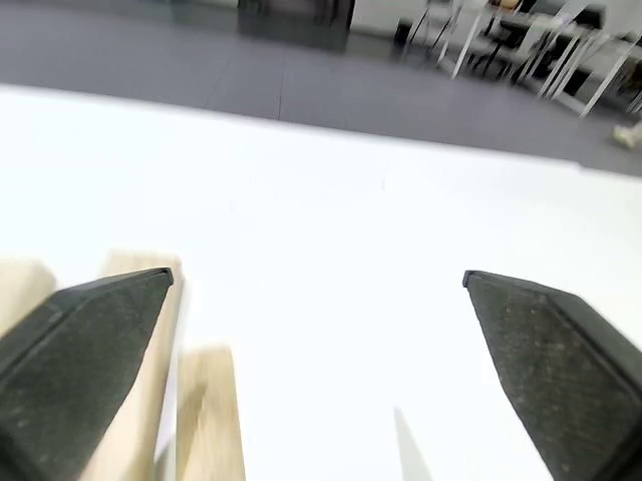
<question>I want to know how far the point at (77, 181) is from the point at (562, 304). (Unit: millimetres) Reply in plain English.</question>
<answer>Taking depth into account, the point at (77, 181) and the point at (562, 304) are 279 mm apart.</answer>
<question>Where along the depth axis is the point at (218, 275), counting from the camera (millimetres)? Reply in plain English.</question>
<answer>The range from the camera to the point at (218, 275) is 183 mm.</answer>
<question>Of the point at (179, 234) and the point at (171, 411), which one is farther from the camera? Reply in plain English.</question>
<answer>For the point at (171, 411) versus the point at (179, 234), the deeper object is the point at (179, 234).</answer>
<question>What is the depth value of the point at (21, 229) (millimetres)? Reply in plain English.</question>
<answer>Measured from the camera, the point at (21, 229) is 181 mm away.</answer>
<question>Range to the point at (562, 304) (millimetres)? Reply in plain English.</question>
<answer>Measured from the camera, the point at (562, 304) is 64 mm away.</answer>
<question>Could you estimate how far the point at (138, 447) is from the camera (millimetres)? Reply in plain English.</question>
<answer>The point at (138, 447) appears at a camera distance of 107 mm.</answer>
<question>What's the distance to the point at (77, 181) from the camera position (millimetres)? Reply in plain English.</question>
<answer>The point at (77, 181) lies at roughly 218 mm from the camera.</answer>
